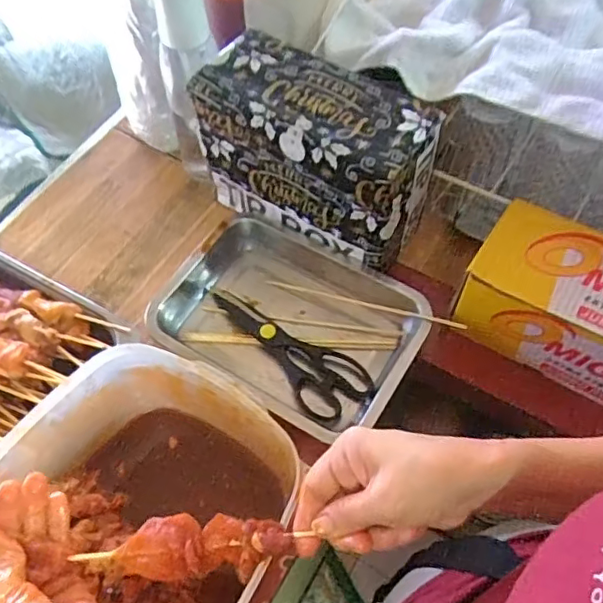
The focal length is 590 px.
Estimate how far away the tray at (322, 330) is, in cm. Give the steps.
Edges: (189, 259), (399, 385)
Real size ~ 25.8 cm
Size in the image = sqrt((399 - 189)**2 + (385 - 259)**2) = 245 px
Depth = focal length * real size / size in the image = 590 * 25.8 / 245 = 62.1 cm
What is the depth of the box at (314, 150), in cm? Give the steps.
Edges: (186, 87), (425, 190)
Real size ~ 27.5 cm
Size in the image = sqrt((425 - 186)**2 + (190 - 87)**2) = 260 px
Depth = focal length * real size / size in the image = 590 * 27.5 / 260 = 62.4 cm
